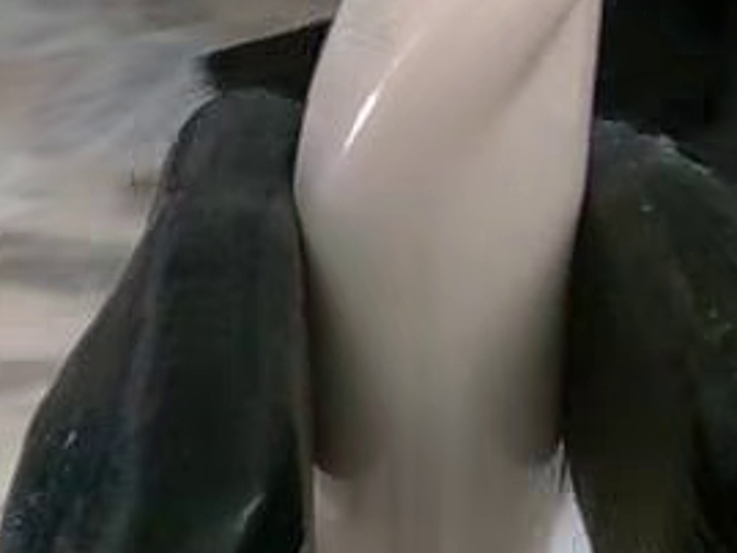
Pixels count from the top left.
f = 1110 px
### Which one is more in the foreground, the point at column 428, row 521 or the dustpan handle at pixel column 475, row 190?
The dustpan handle at pixel column 475, row 190, I think.

### In this photo, does the point at column 406, row 499 lie less than 0.14m from the point the shot was taken from? Return a boolean.
true

### distance from camera to the point at column 480, row 242?
Estimated at 0.071m.

### Are the camera and the point at column 571, row 64 separated by more than 0.1m? Return a boolean.
false

### From this vantage point, how far off is the point at column 708, row 203?
Around 0.072m.

### Work out how far the point at column 319, row 332 is from the camera's viewpoint.
Depth: 0.078m.

### Length of the straight line joining the dustpan handle at pixel column 475, row 190 and the point at column 653, row 247?
About 0.011m, straight-line.

